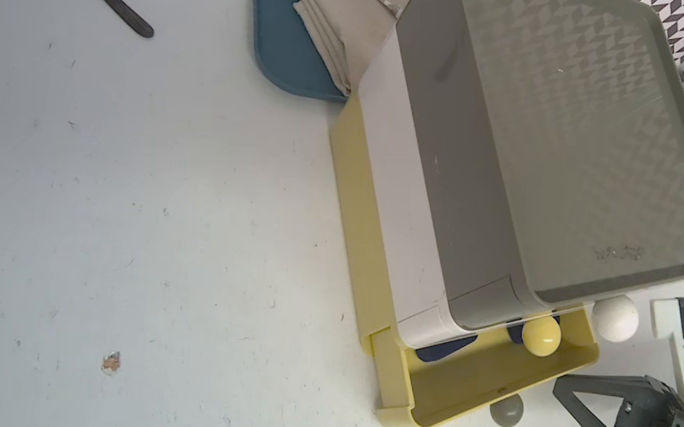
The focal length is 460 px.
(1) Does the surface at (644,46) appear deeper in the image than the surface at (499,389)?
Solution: no
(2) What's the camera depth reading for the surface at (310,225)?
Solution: 0.408 m
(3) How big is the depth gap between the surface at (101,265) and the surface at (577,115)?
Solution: 0.097 m
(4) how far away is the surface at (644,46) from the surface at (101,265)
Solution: 0.409 m
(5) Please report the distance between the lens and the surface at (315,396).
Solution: 0.371 m
